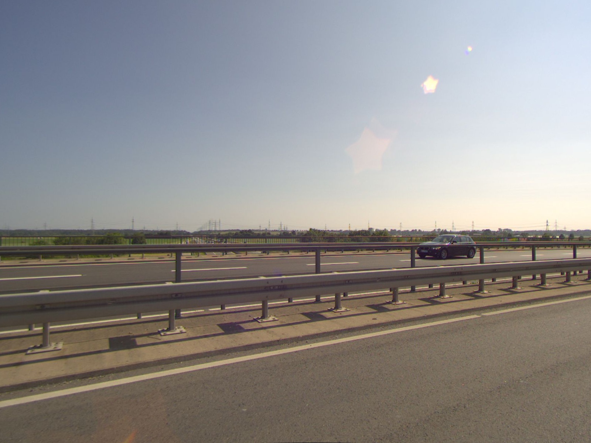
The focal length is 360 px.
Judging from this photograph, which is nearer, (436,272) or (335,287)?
(335,287)

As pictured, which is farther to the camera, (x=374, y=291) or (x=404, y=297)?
(x=374, y=291)

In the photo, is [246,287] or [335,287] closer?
[246,287]

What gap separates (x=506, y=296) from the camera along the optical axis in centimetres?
727

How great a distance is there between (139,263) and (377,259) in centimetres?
1138

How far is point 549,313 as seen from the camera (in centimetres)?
619

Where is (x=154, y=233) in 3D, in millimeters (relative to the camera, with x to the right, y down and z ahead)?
(-7252, 614, 19262)

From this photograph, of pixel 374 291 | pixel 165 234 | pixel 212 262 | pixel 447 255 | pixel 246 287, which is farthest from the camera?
pixel 447 255

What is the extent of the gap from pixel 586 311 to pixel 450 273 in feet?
7.90

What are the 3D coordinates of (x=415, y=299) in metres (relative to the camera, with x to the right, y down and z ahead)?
(2.30, 1.44, 6.82)

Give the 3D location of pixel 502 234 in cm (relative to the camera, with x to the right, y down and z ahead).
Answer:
(2020, 125, 3427)

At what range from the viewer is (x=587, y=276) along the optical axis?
10.5 metres

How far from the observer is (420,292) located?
24.5 ft

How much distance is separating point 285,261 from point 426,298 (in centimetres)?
1061

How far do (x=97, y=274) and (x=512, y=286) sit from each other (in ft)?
40.9

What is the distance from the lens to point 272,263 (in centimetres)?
1616

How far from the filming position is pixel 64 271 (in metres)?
13.1

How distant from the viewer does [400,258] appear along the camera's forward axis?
19.8 m

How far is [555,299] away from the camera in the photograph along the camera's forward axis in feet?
24.4

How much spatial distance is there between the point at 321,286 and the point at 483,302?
11.2 feet

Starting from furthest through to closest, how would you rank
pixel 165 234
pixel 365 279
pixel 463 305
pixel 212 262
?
pixel 165 234, pixel 212 262, pixel 463 305, pixel 365 279

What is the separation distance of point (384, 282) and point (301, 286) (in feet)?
5.32

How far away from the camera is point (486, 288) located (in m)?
8.29
